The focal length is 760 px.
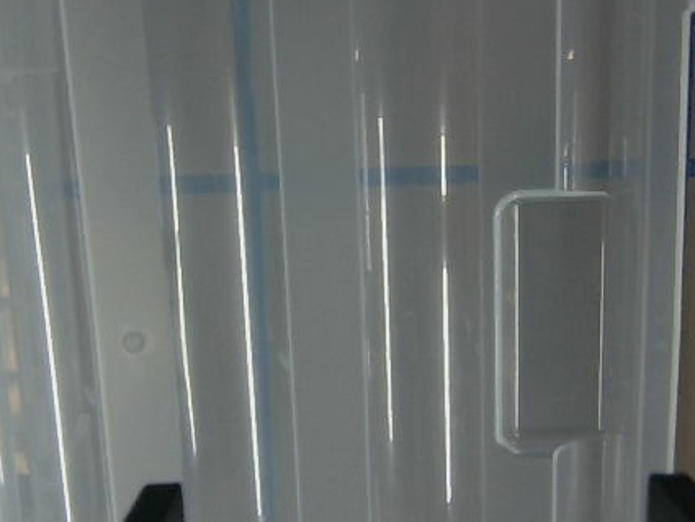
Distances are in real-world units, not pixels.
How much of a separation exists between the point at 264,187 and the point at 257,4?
0.097 m

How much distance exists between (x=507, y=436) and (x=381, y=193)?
0.536 feet

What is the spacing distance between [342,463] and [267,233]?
0.478ft

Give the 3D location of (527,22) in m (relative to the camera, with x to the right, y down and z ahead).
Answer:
(0.097, -0.129, 0.403)

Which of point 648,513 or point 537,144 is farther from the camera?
point 537,144

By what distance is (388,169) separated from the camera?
1.371ft

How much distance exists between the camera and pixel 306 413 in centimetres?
44.9

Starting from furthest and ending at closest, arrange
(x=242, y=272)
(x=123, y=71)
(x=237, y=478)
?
(x=237, y=478), (x=242, y=272), (x=123, y=71)

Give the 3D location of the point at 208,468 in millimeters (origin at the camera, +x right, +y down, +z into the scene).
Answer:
(-81, 122, 454)

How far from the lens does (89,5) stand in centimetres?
39.2

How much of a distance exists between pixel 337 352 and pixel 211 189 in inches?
4.63

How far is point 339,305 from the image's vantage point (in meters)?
0.434

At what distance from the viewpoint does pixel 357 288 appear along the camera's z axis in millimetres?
433

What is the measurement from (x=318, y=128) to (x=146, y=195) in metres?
0.101

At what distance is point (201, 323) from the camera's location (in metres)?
0.434

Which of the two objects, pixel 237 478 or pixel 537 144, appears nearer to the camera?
pixel 537 144

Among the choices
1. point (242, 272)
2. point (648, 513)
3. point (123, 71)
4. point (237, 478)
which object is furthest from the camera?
point (237, 478)

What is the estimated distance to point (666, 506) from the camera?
0.450ft

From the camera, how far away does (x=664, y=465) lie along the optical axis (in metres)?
0.299

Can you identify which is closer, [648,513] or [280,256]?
[648,513]

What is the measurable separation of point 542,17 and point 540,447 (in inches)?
9.66

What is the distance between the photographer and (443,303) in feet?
1.434

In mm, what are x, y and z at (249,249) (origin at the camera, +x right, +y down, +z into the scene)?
(-55, -6, 425)
